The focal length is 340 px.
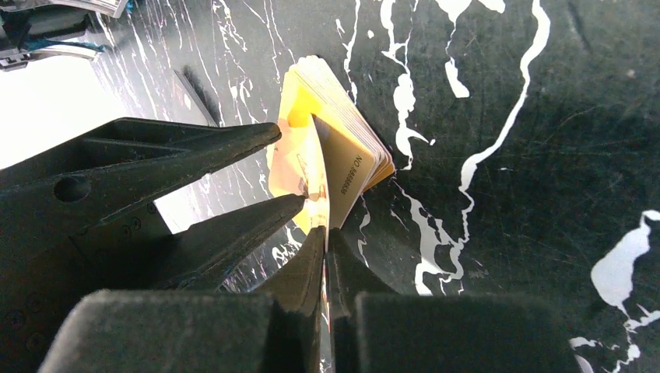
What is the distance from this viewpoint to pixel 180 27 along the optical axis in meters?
0.223

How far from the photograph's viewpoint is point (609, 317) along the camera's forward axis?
9.1cm

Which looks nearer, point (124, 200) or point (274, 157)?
point (124, 200)

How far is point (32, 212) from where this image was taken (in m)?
0.097

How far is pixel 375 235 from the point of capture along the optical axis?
158mm

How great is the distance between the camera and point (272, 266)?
303mm

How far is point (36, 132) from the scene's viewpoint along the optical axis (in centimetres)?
58.8

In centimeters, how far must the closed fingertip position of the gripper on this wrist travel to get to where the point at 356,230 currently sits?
2.4

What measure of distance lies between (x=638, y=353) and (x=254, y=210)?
5.91 inches

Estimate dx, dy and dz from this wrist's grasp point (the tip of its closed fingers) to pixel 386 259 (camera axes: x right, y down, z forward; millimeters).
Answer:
(28, 14, 12)

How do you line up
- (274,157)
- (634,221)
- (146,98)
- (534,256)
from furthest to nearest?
(146,98)
(274,157)
(534,256)
(634,221)

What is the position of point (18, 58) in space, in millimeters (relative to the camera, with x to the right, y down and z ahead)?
(-360, -152, 386)

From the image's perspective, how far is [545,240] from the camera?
0.095 meters

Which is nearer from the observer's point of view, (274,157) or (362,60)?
(362,60)

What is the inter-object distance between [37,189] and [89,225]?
1.8cm

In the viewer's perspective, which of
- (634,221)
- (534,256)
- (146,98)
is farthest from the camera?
(146,98)

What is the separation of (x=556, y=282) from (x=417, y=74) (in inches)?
2.94

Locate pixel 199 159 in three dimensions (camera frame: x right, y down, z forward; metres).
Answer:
(-0.050, -0.012, 0.128)

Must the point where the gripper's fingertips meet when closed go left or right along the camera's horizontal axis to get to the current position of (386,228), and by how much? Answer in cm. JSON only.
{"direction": "right", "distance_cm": 2.7}

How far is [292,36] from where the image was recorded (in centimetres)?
14.0

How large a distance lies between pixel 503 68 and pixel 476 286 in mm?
78

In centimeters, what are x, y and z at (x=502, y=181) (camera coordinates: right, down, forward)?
(5.0, -0.2, 9.8)

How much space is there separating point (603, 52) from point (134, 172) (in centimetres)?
13.4

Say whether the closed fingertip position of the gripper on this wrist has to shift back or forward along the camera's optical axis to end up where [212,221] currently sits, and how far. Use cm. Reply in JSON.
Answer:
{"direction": "forward", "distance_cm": 2.7}

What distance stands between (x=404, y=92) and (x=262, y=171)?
0.134 m

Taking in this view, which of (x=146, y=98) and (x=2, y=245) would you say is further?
(x=146, y=98)

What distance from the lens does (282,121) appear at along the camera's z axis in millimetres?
151
